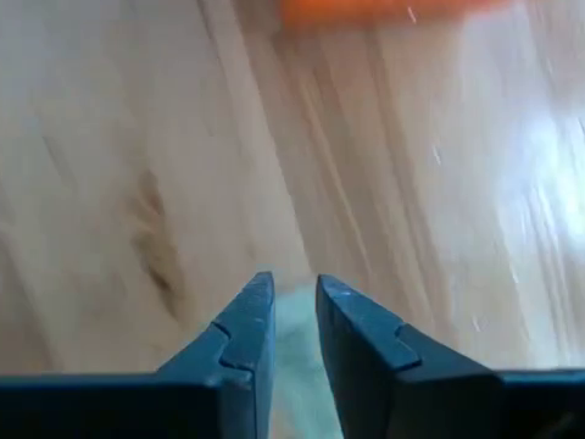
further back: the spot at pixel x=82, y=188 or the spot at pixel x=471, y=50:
spot at pixel x=471, y=50
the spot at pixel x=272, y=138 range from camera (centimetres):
14.5
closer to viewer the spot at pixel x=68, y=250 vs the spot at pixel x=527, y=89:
spot at pixel x=68, y=250
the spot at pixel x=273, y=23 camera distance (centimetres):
14.6
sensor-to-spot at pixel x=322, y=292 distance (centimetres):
9.7
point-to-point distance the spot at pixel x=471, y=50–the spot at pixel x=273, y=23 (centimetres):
8.8
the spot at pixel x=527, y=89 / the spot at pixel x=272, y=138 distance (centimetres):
12.2
